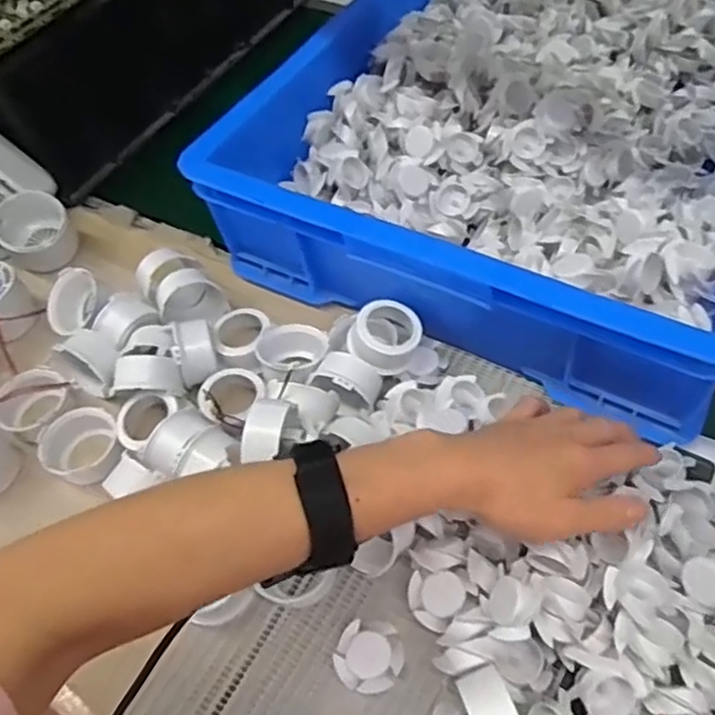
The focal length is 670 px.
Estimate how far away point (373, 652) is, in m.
0.40
